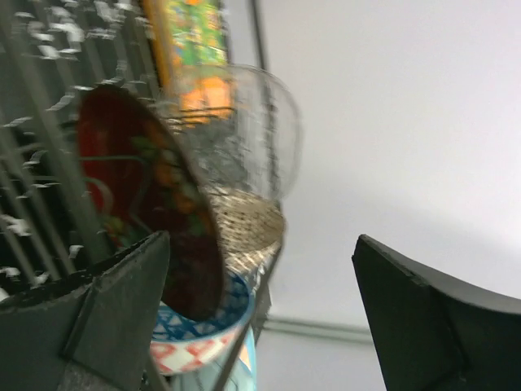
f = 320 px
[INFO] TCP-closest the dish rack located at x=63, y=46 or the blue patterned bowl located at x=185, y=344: blue patterned bowl
